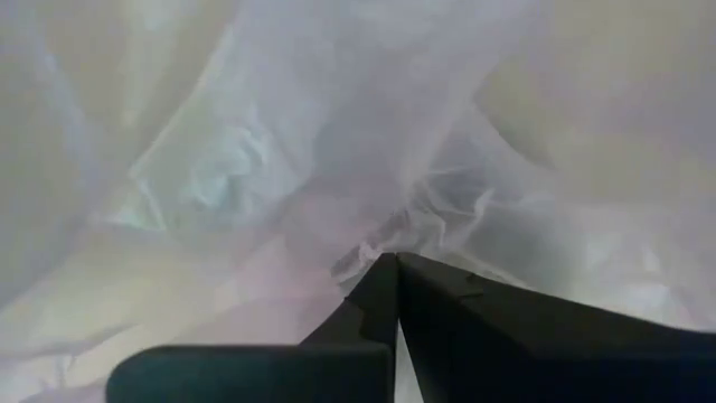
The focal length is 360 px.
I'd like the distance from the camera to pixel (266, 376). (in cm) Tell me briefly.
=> Pixel (266, 376) lies at roughly 3.5 cm from the camera.
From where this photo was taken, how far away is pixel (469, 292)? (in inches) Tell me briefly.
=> Relative to the camera, pixel (469, 292) sits at a depth of 2.9 in.
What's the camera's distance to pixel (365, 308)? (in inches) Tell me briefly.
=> The z-distance from the camera to pixel (365, 308) is 2.8 in.
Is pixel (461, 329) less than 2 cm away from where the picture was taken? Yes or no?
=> no
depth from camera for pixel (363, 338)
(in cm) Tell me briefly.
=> Pixel (363, 338) appears at a camera distance of 5.9 cm.
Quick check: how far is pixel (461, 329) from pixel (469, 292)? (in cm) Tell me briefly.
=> In the real scene, pixel (461, 329) and pixel (469, 292) are separated by 1.2 cm, point to point.
